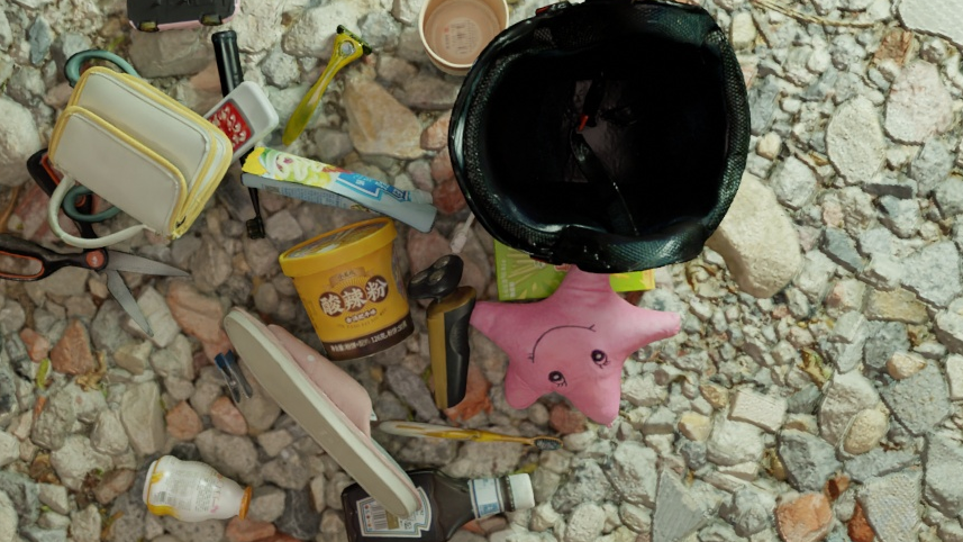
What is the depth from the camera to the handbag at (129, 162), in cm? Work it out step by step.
Edges: (64, 108), (213, 193)
Real span parallel to the image plane ≈ 16.9 cm
Span in the image = √((213 - 64)² + (193 - 108)²) = 172 px
Focal length ≈ 1030 px
Depth = focal length × real span / span in the image = 1030 × 16.9 / 172 = 101.2 cm
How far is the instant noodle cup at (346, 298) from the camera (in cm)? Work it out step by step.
Edges: (331, 230), (378, 352)
Real span parallel to the image plane ≈ 13.0 cm
Span in the image = √((378 - 331)² + (352 - 230)²) = 131 px
Depth = focal length × real span / span in the image = 1030 × 13.0 / 131 = 102.2 cm
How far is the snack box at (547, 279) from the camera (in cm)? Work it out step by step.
Edges: (493, 258), (653, 289)
Real span parallel to the image plane ≈ 16.4 cm
Span in the image = √((653 - 493)² + (289 - 258)²) = 163 px
Depth = focal length × real span / span in the image = 1030 × 16.4 / 163 = 103.6 cm
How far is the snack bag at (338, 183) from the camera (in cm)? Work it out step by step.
Edges: (242, 163), (436, 213)
Real span parallel to the image plane ≈ 19.6 cm
Span in the image = √((436 - 242)² + (213 - 163)²) = 200 px
Depth = focal length × real span / span in the image = 1030 × 19.6 / 200 = 100.9 cm
